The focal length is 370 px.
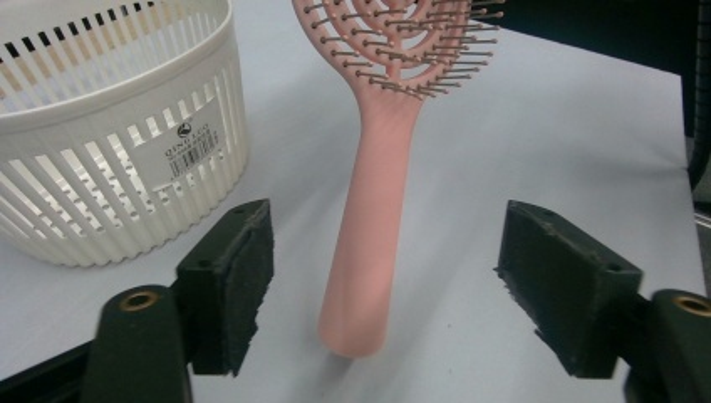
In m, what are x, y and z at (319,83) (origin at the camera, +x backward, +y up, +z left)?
(-0.344, 0.112, 0.034)

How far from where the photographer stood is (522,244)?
91 millimetres

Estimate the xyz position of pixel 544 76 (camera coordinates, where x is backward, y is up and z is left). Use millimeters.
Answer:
(-380, 132, -198)

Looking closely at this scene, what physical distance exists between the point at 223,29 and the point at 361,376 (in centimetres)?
17.9

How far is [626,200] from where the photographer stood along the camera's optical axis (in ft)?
0.876

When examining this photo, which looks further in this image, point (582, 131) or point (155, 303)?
point (582, 131)

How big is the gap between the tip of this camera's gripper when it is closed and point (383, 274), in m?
0.044

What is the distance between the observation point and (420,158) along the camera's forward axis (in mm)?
282

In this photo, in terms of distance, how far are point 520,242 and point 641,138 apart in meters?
0.318

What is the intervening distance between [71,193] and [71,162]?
0.016 m

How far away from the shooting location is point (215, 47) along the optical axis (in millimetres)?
169

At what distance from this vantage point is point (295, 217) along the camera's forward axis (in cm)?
23.5

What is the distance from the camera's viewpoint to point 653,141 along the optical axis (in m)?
0.318

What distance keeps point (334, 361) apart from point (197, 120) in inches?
5.31

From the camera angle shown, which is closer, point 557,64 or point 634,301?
point 634,301

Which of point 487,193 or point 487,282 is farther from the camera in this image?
point 487,193

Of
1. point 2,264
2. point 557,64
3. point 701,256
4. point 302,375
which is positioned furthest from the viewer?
point 557,64

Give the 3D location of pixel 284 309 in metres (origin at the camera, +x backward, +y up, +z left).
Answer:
(-0.193, -0.057, 0.038)

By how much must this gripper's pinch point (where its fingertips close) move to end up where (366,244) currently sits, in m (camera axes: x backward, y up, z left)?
(-0.034, -0.010, 0.005)

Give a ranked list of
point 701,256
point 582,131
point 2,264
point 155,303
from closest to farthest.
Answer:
point 155,303
point 2,264
point 701,256
point 582,131

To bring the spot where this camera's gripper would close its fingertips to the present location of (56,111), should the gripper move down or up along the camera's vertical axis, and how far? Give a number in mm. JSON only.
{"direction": "up", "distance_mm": 39}

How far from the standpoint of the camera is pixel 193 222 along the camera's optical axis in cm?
21.2

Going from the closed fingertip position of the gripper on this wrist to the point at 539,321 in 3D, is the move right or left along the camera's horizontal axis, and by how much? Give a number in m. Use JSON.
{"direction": "right", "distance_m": 0.034}

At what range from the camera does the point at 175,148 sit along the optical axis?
0.171 m

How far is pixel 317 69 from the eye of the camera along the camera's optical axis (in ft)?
1.176

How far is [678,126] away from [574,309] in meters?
0.379

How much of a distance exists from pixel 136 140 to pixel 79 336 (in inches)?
3.93
